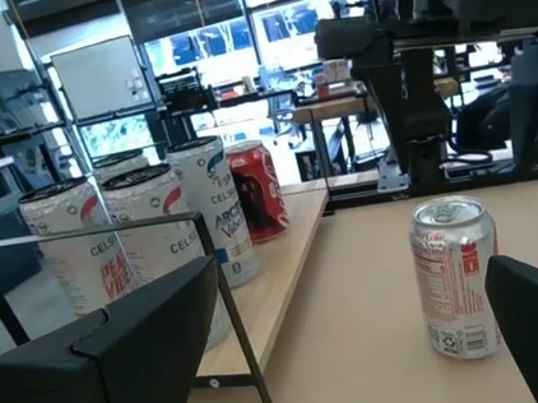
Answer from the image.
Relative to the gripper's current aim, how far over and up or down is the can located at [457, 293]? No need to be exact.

10 centimeters to the right and 12 centimeters down

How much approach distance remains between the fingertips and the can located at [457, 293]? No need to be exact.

roughly 17 centimeters

